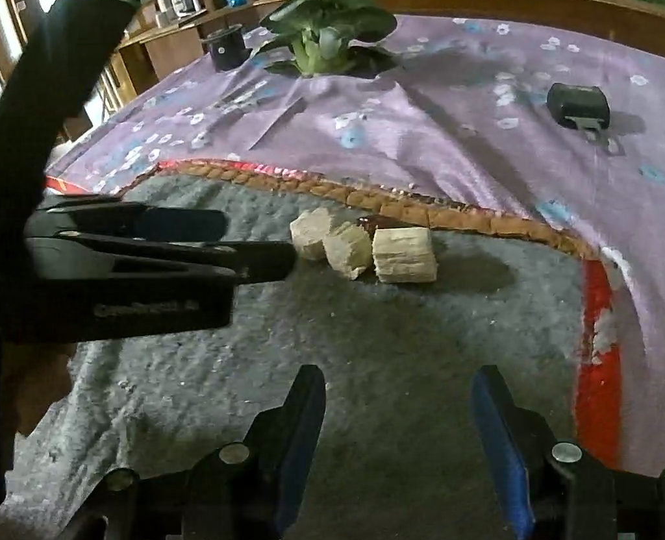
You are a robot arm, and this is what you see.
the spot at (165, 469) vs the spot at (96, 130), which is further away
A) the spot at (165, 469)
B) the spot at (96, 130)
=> B
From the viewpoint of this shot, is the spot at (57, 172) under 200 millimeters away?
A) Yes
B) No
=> B
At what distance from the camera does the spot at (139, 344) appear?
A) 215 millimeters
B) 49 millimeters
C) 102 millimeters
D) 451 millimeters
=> A
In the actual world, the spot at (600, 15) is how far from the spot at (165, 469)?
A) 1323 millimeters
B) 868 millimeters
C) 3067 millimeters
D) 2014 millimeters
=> A
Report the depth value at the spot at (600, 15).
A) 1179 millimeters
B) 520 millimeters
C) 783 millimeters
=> C
